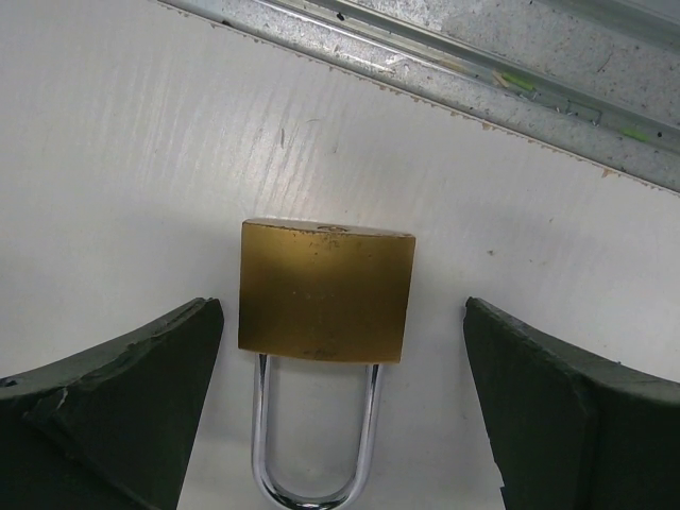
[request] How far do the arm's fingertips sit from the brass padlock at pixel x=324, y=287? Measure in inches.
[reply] 0.7 inches.
